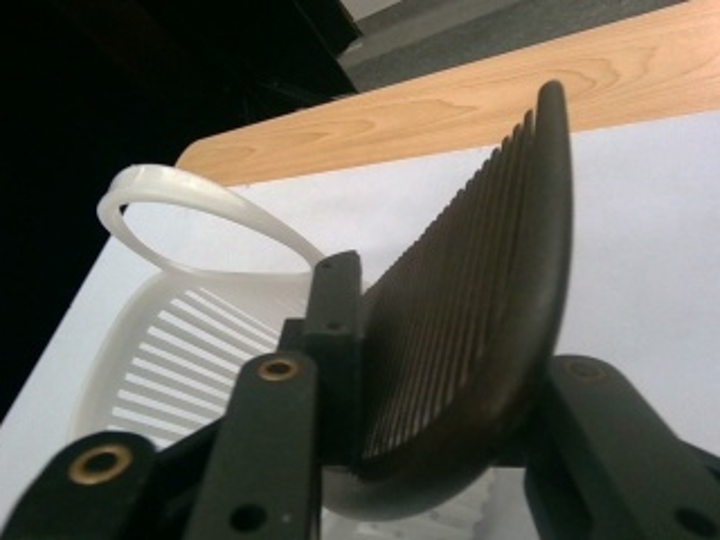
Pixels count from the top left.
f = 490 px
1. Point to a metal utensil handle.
Metal utensil handle not visible.
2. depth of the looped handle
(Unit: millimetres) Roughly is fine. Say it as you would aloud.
Four hundred eighteen millimetres.
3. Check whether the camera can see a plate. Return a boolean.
False
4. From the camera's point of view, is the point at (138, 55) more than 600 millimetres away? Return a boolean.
True
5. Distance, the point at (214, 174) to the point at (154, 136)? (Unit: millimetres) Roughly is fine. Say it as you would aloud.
Nine hundred fifty-six millimetres.
